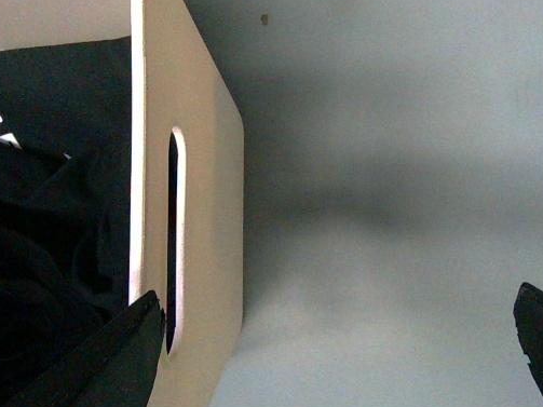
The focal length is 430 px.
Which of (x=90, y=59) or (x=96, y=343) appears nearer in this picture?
(x=96, y=343)

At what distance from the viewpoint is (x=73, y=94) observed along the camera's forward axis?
0.265 m

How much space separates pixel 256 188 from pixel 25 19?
0.180 m

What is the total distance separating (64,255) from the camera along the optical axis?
302mm

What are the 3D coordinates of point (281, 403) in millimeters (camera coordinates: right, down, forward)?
(8, 152, 326)

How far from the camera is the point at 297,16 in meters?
0.334

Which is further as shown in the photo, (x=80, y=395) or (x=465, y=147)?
(x=465, y=147)

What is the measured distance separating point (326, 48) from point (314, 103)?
0.044m

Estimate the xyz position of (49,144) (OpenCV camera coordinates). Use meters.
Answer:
(-0.153, -0.041, 0.303)

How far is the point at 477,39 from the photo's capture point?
0.319m

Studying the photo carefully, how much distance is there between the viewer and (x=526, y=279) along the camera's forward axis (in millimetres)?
309

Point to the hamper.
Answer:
(209, 154)

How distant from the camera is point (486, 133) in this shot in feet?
1.037

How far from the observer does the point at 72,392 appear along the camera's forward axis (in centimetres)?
7.0

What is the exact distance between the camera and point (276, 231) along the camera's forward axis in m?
0.331

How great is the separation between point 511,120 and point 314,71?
15.4cm

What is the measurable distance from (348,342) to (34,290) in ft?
0.733

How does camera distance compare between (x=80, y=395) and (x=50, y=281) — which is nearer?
(x=80, y=395)
